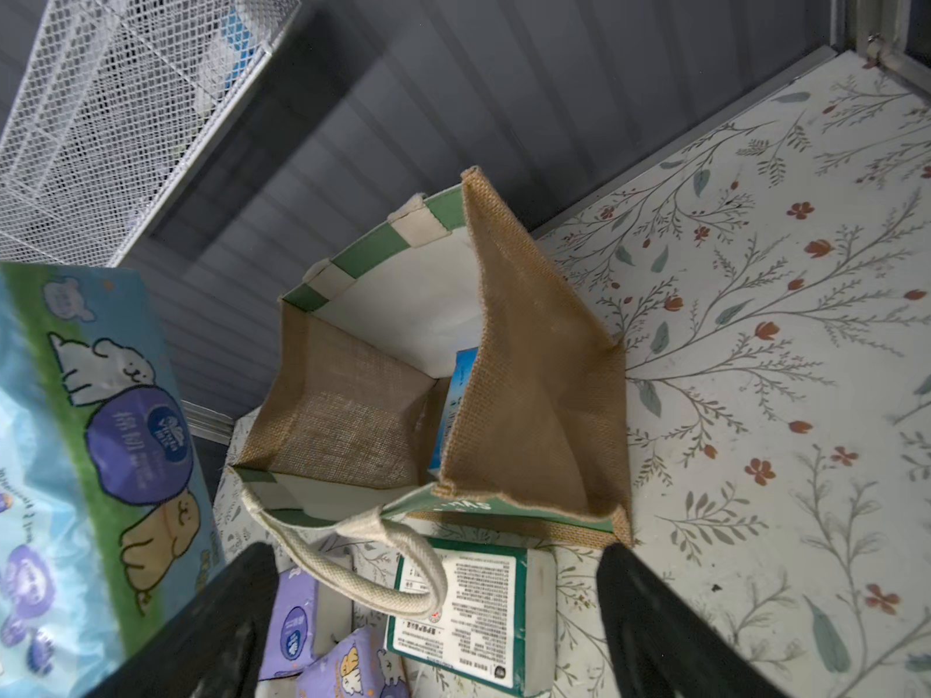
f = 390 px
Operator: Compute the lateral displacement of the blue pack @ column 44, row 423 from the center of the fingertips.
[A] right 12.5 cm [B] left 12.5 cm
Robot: [B] left 12.5 cm
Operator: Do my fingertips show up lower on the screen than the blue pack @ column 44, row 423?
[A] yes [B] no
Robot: [A] yes
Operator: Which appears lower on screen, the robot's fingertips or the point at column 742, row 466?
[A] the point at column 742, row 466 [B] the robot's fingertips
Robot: [B] the robot's fingertips
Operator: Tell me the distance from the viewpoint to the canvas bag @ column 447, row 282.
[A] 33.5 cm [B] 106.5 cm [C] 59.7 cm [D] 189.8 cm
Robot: [A] 33.5 cm
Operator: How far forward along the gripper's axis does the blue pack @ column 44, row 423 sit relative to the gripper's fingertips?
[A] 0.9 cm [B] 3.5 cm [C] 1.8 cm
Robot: [B] 3.5 cm
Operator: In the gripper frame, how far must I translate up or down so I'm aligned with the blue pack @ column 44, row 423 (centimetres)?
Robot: Up 1.2 cm.
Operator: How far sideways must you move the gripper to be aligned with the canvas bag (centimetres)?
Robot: Right 0.3 cm.
